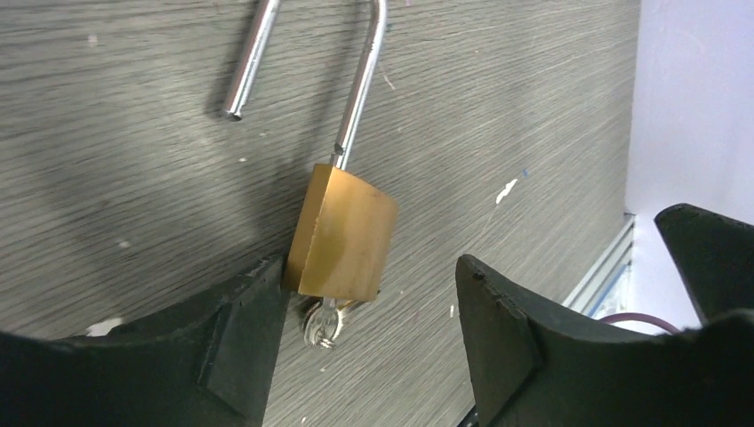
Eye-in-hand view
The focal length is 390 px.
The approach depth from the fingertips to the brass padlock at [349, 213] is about 12 millimetres.
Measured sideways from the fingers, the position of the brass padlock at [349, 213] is 8 millimetres left.
